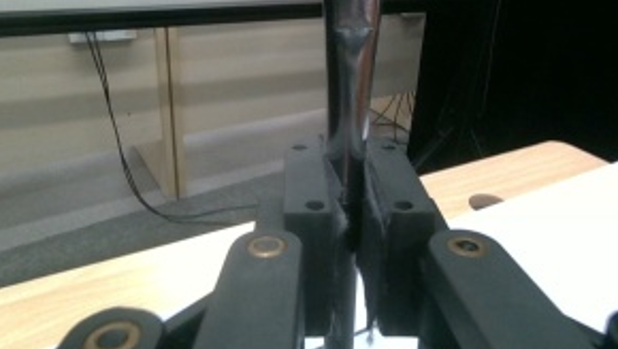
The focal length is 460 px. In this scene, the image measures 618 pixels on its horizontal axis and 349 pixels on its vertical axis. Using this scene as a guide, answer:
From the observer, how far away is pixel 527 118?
4.742 feet

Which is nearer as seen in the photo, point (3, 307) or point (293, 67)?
point (3, 307)

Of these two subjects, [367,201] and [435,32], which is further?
[435,32]

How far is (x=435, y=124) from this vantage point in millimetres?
1561

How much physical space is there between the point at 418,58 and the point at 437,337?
1975 mm

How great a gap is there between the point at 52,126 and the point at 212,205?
58.1 centimetres

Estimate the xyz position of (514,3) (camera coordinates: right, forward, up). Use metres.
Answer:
(0.630, 1.396, 0.527)

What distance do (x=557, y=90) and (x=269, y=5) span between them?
86.8cm

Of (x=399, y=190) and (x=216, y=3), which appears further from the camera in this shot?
(x=216, y=3)

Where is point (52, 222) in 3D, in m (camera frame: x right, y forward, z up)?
(-0.812, 1.447, -0.151)

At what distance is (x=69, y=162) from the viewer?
1703 mm

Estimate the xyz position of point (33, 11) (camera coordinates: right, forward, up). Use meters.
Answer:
(-0.501, 0.804, 0.296)

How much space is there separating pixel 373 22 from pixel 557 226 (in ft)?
1.55

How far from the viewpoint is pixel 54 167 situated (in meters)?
1.68

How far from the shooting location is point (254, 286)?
0.06m

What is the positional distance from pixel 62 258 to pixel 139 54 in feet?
2.08

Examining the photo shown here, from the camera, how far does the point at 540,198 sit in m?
0.52

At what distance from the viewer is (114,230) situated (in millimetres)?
1446

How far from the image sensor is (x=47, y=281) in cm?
38.8

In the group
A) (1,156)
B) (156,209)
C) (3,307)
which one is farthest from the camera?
(156,209)

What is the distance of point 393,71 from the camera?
6.201ft

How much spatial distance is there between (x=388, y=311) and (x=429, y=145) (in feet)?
5.13

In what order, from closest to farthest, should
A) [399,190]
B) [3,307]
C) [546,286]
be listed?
[399,190], [3,307], [546,286]
